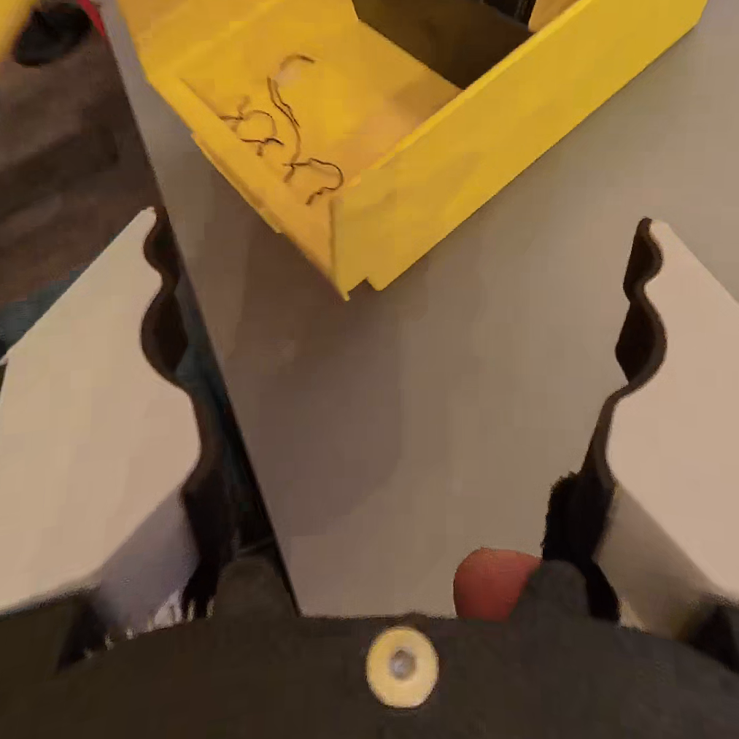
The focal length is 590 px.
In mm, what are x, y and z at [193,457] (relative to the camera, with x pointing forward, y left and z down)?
(76, 21, 9)

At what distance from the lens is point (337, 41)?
386mm

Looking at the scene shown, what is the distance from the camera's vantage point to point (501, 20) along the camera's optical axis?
265mm

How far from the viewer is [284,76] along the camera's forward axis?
38.4 cm

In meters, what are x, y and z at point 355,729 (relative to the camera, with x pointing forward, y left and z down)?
(0.052, 0.001, 0.027)

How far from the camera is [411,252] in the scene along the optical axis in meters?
0.30

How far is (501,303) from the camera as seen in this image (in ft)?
0.98

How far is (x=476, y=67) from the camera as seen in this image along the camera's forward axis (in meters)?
0.31

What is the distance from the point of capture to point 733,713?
0.170 ft

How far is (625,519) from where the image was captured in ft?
0.23

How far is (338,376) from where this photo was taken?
306mm

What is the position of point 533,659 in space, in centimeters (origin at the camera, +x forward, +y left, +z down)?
(5.5, -1.4, 2.4)
